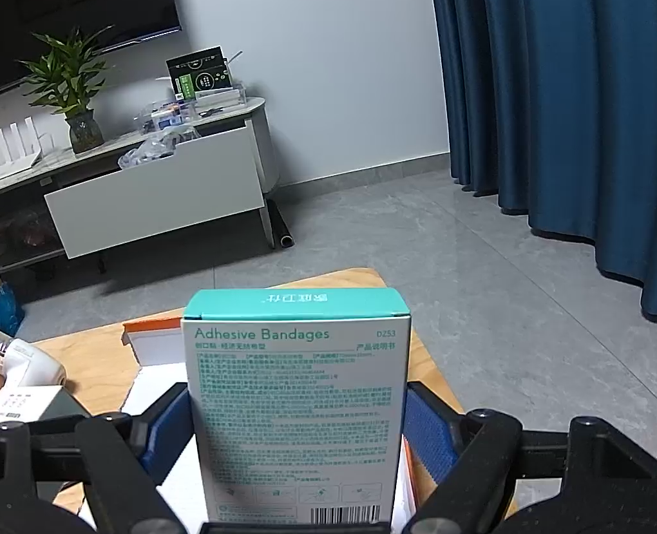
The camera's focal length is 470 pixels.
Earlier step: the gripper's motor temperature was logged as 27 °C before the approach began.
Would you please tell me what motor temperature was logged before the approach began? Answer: 27 °C
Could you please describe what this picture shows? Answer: A gripper with blue pads is around a white and teal box of adhesive bandages above a wooden surface, in a room with a grey tiled floor, a TV cabinet with a potted plant, and a blue curtain.
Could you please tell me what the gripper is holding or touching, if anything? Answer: A box of adhesive bandages
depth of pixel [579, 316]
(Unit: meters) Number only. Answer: 0.983
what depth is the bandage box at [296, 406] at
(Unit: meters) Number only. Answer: 0.131
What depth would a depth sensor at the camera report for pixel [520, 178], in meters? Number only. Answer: 1.416
